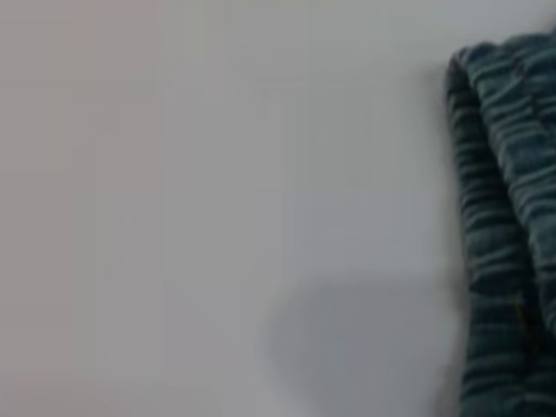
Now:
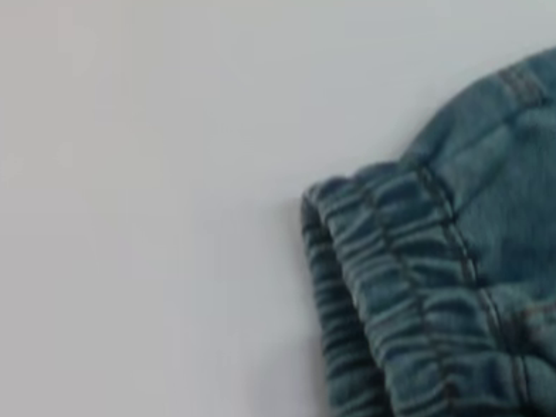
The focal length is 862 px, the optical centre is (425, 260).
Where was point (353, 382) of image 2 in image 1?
[494, 236]
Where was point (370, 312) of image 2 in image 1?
[516, 173]
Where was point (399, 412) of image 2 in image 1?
[541, 268]
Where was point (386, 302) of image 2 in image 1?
[532, 165]
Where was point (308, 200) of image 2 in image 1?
[457, 63]
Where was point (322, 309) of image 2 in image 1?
[463, 169]
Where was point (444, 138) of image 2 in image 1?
out of view
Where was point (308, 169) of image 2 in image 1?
[455, 38]
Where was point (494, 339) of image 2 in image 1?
out of view
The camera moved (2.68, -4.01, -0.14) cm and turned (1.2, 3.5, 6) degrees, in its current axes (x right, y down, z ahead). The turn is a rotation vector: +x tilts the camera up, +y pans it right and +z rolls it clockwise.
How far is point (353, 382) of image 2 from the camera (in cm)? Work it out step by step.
In image 1: (494, 236)
Lens distortion: small
With the camera's turn undone = (494, 236) rotated by (-1.2, -3.5, -6) degrees = (439, 250)
Parallax in y = 250 - 382 = -132 px
Pixels from centre = 250 - 260 = -10 px
Depth = (focal length · move down - pixels from centre · move ahead) / parallax = (862 · (-4.01) - (-10) · (-0.14)) / (-132) = (-3456.62 - 1.4) / (-132) = -3458.02 / (-132) = 26.2 cm
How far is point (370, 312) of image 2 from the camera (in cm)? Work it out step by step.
In image 1: (516, 173)
Lens distortion: small
With the camera's turn undone = (516, 173) rotated by (-1.2, -3.5, -6) degrees = (454, 185)
Parallax in y = 185 - 312 = -127 px
Pixels from centre = 185 - 260 = -75 px
Depth = (focal length · move down - pixels from centre · move ahead) / parallax = (862 · (-4.01) - (-75) · (-0.14)) / (-127) = (-3456.62 - 10.5) / (-127) = -3467.12 / (-127) = 27.3 cm
